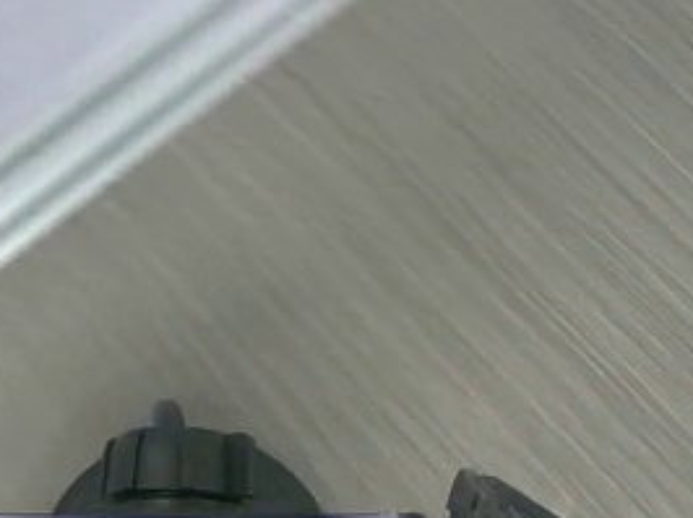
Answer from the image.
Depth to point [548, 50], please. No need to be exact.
It's roughly 517 millimetres from the lens.
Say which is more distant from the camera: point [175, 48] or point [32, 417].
That's point [175, 48].
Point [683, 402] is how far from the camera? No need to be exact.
The camera is 462 millimetres from point [683, 402].
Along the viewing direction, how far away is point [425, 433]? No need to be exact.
I'd estimate 444 millimetres.
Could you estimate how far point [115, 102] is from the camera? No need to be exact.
It's 502 millimetres away.
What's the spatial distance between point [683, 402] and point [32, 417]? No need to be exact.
Roughly 284 millimetres.
